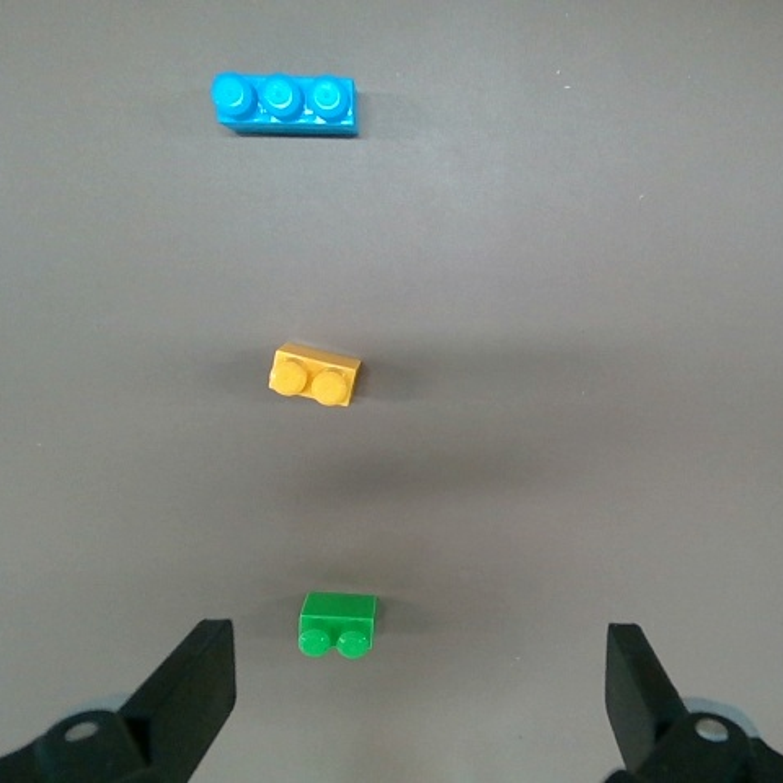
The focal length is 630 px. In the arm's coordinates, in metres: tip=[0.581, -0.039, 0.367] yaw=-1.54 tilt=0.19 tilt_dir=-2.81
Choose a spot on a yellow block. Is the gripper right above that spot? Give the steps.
Yellow block: pixel (322, 376)
Where the gripper would land: (424, 352)
Offset right in the picture: about -0.076 m
Offset up in the picture: about -0.006 m
Picture right, in the arm's axes = (cos(yaw), sin(yaw)) = (cos(-1.54), sin(-1.54)) = (0.031, -1.000)
Picture up, in the arm's axes = (-sin(yaw), cos(yaw)) = (1.000, 0.031)
Move = offset right * picture right + offset up * picture up = -0.076 * (0.031, -1.000) + (-0.006) * (1.000, 0.031) = (-0.008, 0.076) m
Target = tip + move = (0.581, -0.039) + (-0.008, 0.076) = (0.573, 0.037) m
Distance to move = sqrt((-0.008)^2 + 0.076^2) = 0.076 m
Lined up (within 0.02 m)? 0.076 >= 0.02, so no
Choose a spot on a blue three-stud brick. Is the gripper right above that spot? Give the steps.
Blue three-stud brick: pixel (283, 105)
Where the gripper would land: (424, 352)
Offset right in the picture: about -0.091 m
Offset up in the picture: about 0.184 m
Picture right, in the arm's axes = (cos(yaw), sin(yaw)) = (cos(-1.54), sin(-1.54)) = (0.031, -1.000)
Picture up, in the arm's axes = (-sin(yaw), cos(yaw)) = (1.000, 0.031)
Move = offset right * picture right + offset up * picture up = -0.091 * (0.031, -1.000) + 0.184 * (1.000, 0.031) = (0.181, 0.097) m
Target = tip + move = (0.581, -0.039) + (0.181, 0.097) = (0.762, 0.058) m
Distance to move = sqrt(0.181^2 + 0.097^2) = 0.205 m
Lined up (within 0.02 m)? 0.205 >= 0.02, so no
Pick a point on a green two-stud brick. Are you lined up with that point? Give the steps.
Green two-stud brick: pixel (336, 620)
Where the gripper would land: (424, 352)
Offset right in the picture: about -0.082 m
Offset up in the picture: about -0.222 m
Picture right, in the arm's axes = (cos(yaw), sin(yaw)) = (cos(-1.54), sin(-1.54)) = (0.031, -1.000)
Picture up, in the arm's axes = (-sin(yaw), cos(yaw)) = (1.000, 0.031)
Move = offset right * picture right + offset up * picture up = -0.082 * (0.031, -1.000) + (-0.222) * (1.000, 0.031) = (-0.225, 0.075) m
Target = tip + move = (0.581, -0.039) + (-0.225, 0.075) = (0.356, 0.036) m
Distance to move = sqrt((-0.225)^2 + 0.075^2) = 0.237 m
Lined up (within 0.02 m)? 0.237 >= 0.02, so no
